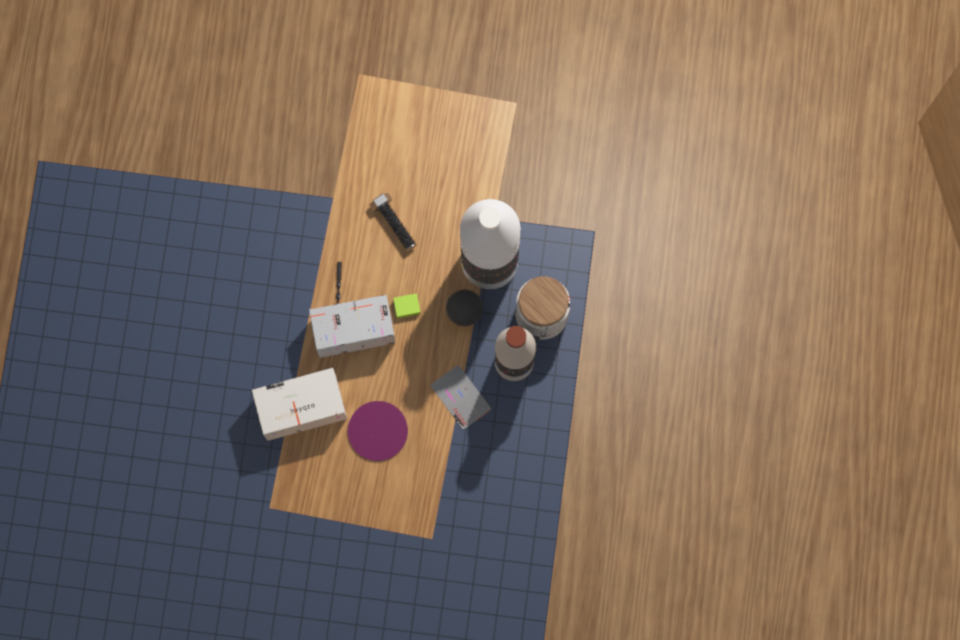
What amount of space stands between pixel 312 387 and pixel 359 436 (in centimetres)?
11.6

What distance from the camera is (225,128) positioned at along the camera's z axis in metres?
4.563

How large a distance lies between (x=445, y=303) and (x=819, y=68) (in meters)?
1.235

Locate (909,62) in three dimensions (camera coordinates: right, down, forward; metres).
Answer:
(0.826, -0.495, 4.583)

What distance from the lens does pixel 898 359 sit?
14.702ft

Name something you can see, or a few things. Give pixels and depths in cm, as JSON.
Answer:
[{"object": "coaster", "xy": [377, 430], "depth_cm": 363.9}, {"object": "jar", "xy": [542, 307], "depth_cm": 356.0}]

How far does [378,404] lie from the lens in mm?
3646

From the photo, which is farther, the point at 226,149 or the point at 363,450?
the point at 226,149

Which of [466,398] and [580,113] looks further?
[580,113]

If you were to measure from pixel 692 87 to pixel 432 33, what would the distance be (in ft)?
1.676

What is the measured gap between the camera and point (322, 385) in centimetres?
358.3

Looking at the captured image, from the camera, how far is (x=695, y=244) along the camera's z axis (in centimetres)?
452.1

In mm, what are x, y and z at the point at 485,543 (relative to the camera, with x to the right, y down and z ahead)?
(8, 339, 3613)

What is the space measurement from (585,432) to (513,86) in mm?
682

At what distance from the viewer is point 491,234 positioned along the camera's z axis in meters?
3.410

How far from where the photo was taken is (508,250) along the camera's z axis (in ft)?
11.323

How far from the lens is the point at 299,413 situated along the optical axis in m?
3.576
